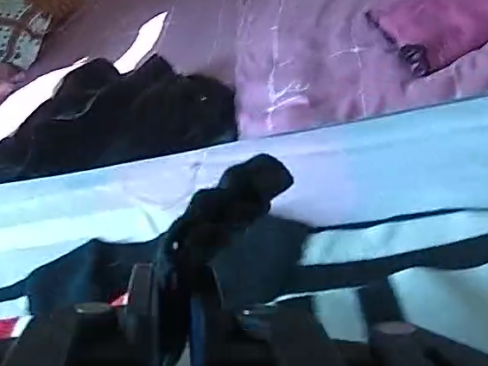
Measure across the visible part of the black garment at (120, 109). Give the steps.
True size ~ 37.0 cm
Edges: (18, 128), (229, 89)
Apparent size = sqrt((229 - 18)**2 + (128 - 89)**2) = 215 px
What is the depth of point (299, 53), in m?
1.098
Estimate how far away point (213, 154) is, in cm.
44.2
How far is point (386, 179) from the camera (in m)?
0.348
